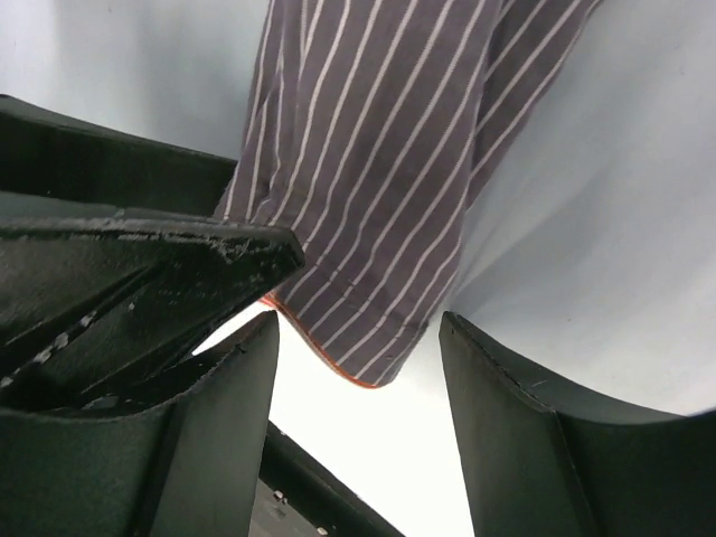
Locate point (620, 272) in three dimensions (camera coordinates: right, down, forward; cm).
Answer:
(8.0, 0.0, 12.8)

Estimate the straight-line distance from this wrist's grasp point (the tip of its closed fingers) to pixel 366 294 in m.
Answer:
0.011

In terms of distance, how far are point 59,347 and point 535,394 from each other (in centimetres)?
10.4

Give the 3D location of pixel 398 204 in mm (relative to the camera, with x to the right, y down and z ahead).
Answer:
(13, -20, 130)

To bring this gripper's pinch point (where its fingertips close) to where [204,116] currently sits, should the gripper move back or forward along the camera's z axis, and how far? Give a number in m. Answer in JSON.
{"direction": "forward", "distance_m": 0.023}

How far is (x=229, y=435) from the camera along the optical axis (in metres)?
0.094

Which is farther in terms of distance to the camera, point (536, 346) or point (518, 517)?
point (536, 346)

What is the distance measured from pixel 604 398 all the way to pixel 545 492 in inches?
0.86

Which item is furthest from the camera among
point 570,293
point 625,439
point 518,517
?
point 570,293

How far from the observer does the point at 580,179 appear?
12.3cm

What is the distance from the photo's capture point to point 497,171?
0.435 ft

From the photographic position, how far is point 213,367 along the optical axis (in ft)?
0.307

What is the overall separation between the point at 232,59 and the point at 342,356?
11.4cm

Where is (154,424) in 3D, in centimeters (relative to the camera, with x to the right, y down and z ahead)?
(-2.8, 2.2, 6.1)

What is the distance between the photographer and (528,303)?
0.470ft

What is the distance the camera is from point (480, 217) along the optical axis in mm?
139

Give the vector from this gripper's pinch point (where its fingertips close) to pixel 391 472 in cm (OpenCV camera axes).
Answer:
(1.8, 7.6, 4.9)

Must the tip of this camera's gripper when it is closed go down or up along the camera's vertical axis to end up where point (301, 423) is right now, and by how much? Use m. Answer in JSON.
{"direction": "down", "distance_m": 0.058}

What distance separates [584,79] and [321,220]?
8.6cm

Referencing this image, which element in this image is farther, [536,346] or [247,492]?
[536,346]

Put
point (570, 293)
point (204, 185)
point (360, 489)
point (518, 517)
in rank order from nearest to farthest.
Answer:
point (518, 517), point (570, 293), point (204, 185), point (360, 489)

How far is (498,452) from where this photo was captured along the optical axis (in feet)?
0.277

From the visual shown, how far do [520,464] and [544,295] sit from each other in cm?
7.9

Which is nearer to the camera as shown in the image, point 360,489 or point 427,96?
point 427,96

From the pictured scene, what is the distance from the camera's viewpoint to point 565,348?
0.469 feet

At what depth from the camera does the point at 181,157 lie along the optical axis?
0.507ft

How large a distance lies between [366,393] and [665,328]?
0.370 ft
